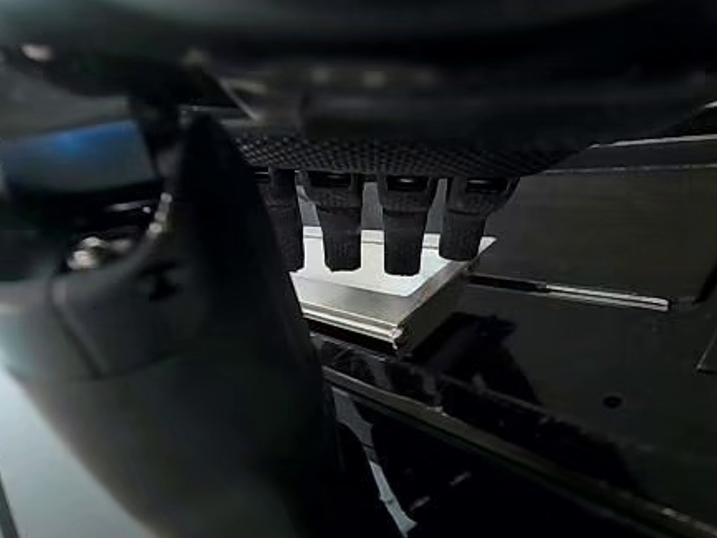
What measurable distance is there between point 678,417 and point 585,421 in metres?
0.016

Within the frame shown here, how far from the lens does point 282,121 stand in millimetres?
60

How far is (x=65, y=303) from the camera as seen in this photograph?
2.11 inches

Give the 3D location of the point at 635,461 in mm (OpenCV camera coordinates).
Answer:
(45, 31, 77)

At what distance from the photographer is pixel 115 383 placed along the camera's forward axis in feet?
0.198

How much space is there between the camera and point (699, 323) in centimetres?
11.0

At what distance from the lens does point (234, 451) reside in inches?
2.52

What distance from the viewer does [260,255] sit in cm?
6.2

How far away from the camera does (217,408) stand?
6.3 centimetres

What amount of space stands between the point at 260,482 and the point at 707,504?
0.206ft

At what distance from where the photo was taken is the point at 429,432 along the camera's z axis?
0.101 metres

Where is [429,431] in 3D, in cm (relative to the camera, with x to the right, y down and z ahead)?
(1.5, 3.4, 10.1)

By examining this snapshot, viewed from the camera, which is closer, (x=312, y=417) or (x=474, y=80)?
(x=474, y=80)

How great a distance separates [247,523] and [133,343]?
3.0cm

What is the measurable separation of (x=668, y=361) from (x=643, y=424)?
2.4 centimetres

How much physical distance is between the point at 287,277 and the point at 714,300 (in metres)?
0.105

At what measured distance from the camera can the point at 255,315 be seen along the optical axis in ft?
0.209

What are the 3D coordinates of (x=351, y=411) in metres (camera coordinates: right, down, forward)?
(-0.002, 0.036, 0.124)

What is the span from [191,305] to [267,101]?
0.025 meters
